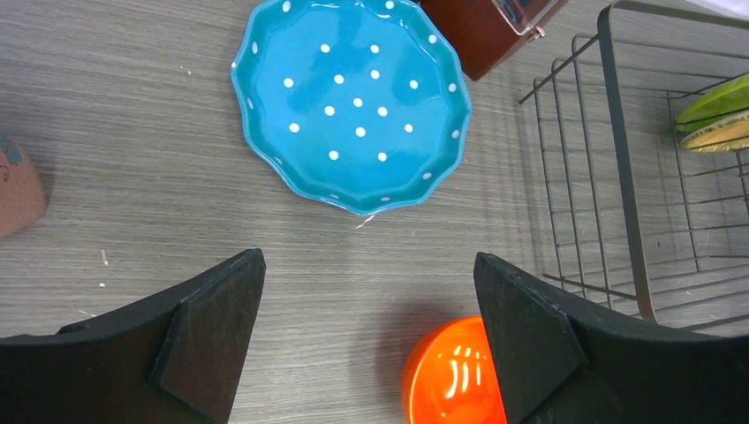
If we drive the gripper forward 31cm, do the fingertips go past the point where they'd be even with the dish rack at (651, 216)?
Yep.
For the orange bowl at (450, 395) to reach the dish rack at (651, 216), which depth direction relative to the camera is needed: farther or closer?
farther
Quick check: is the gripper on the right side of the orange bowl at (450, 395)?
Nope.
